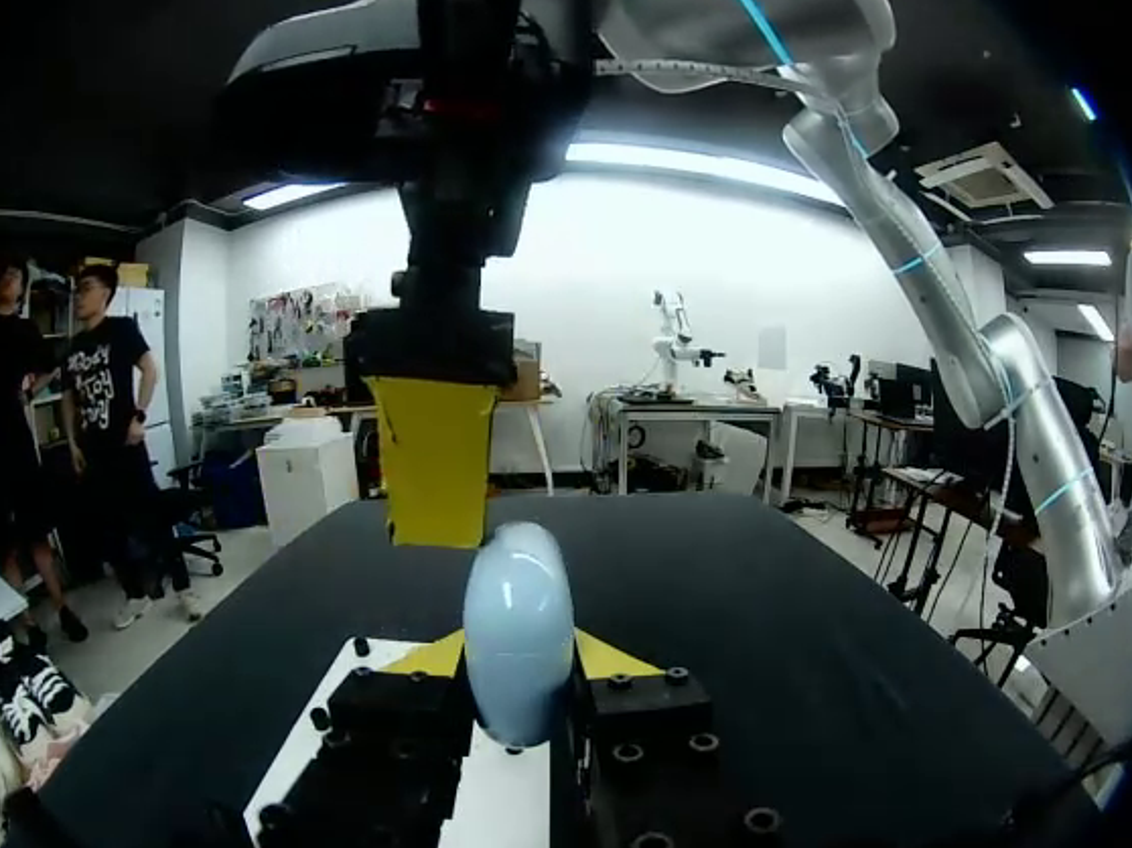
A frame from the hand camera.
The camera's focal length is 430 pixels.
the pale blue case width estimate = 1.0 inches
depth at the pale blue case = 3.4 inches
